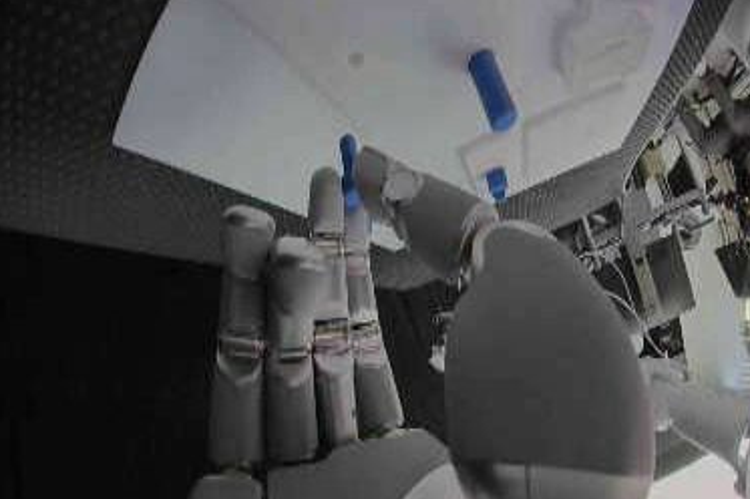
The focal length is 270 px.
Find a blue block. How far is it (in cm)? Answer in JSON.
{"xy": [501, 111], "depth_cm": 12.6}
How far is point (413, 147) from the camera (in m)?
0.219
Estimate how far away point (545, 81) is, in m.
0.176
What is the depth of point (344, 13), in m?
0.107
